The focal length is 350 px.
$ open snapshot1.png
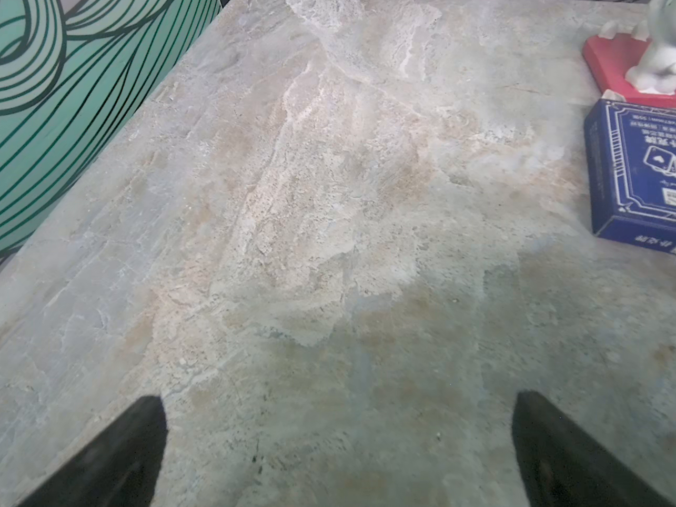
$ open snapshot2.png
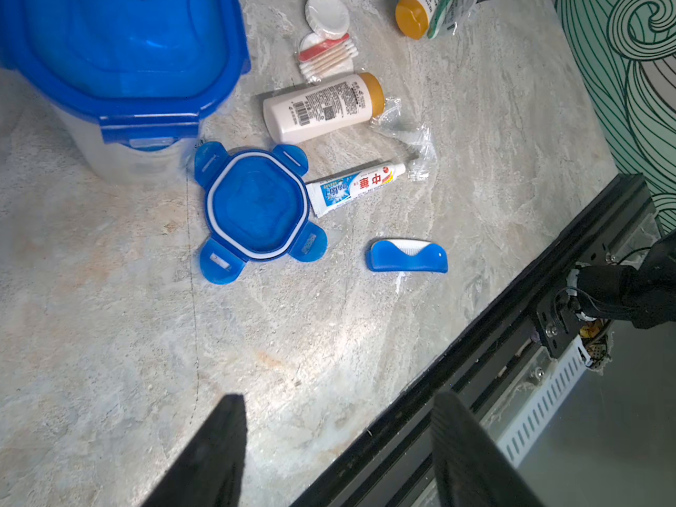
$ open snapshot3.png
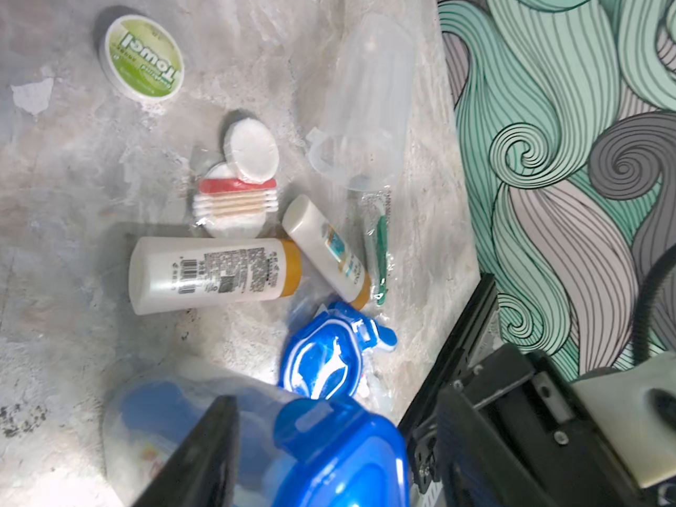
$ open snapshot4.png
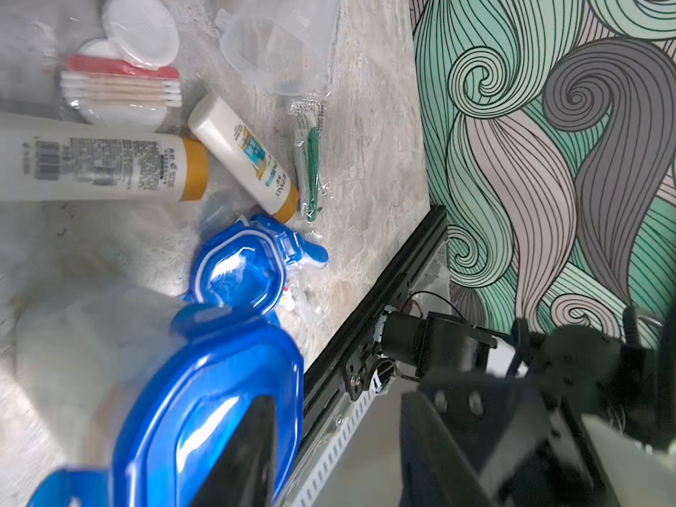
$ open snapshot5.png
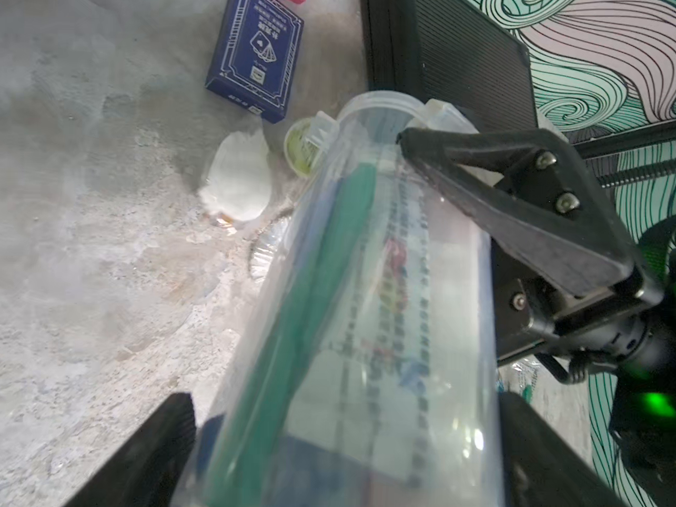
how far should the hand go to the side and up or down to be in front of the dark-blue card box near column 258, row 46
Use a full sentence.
Before approaching the dark-blue card box near column 258, row 46, the arm must first move 60 mm left and 67 mm up.
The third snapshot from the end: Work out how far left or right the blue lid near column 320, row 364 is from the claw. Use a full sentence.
Relative to the jaws, the side-to-side position of the blue lid near column 320, row 364 is 15 mm left.
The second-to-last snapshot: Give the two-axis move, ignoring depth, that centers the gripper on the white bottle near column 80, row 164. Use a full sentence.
To point right at the white bottle near column 80, row 164, I need to shift 137 mm left and 21 mm up.
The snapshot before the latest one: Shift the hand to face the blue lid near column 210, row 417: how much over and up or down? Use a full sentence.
Before approaching the blue lid near column 210, row 417, the arm must first move 45 mm left and 33 mm down.
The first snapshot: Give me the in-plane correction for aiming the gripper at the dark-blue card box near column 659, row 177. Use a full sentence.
Pointing the fingers straight at the dark-blue card box near column 659, row 177 calls for a shift of 167 mm right and 17 mm up.
